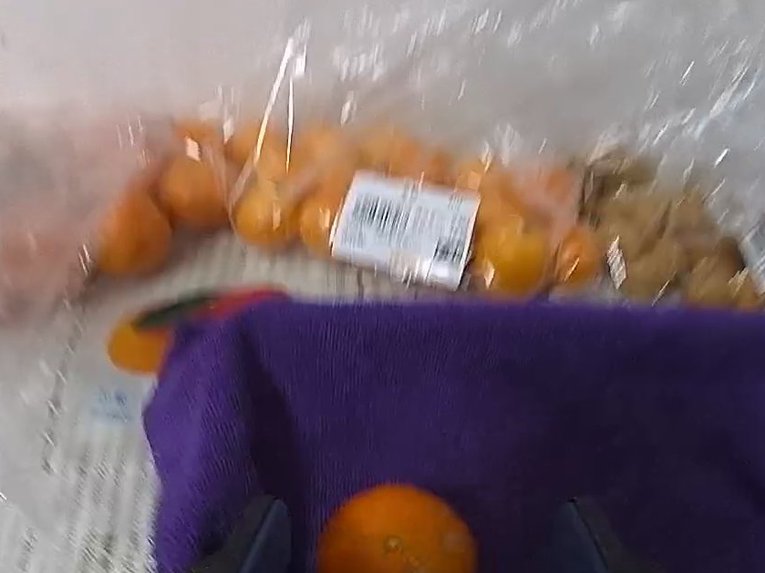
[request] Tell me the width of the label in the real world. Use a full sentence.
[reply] The real width of the label is roughly 5.8 cm.
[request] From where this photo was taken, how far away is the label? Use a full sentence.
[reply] The distance between the lens and the label is 22.9 cm.
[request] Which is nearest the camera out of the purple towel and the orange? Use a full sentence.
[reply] Of the purple towel and the orange, the camera is closer to the orange.
